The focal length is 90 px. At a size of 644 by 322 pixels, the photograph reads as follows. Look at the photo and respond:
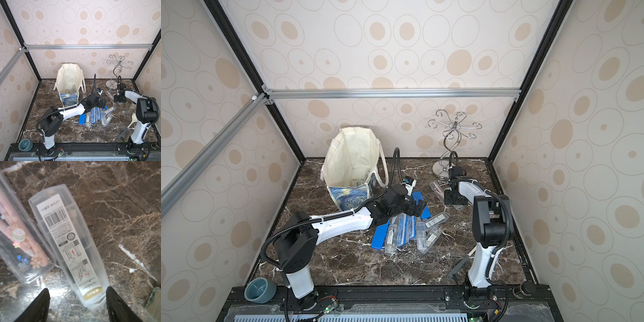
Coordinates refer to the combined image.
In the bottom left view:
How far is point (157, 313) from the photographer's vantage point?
12.5 cm

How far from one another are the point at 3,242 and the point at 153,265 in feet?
0.65

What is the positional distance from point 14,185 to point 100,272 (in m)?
0.13

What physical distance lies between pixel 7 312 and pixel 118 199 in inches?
7.70

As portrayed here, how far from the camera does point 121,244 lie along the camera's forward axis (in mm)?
122

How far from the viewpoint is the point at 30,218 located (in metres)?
0.10

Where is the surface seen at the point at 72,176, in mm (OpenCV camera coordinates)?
(-10, -69, 102)

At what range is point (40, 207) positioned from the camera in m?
0.08

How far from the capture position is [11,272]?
0.11m

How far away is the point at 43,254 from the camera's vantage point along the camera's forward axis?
9.6cm

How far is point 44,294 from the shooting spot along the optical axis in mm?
84

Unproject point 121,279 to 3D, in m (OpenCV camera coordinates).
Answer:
(0.057, 0.050, 0.130)

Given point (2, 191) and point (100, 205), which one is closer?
point (2, 191)

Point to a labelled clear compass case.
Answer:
(70,244)

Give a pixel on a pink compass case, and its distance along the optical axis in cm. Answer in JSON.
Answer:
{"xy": [5, 224], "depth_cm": 8.8}

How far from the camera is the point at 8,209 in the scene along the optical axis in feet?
0.28

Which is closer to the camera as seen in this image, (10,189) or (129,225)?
(10,189)

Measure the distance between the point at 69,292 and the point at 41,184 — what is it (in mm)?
129

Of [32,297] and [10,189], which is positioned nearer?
[10,189]
